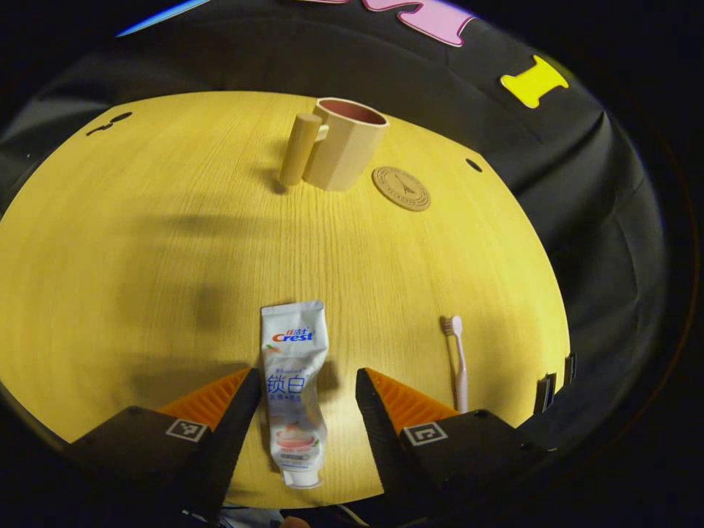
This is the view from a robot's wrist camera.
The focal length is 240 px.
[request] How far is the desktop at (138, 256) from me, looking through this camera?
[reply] About 0.139m from the camera.
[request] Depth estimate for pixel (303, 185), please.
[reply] Roughly 0.243m from the viewpoint.
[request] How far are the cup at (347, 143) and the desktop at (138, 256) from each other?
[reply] About 0.225m, straight-line.
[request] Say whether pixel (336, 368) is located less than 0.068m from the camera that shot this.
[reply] no
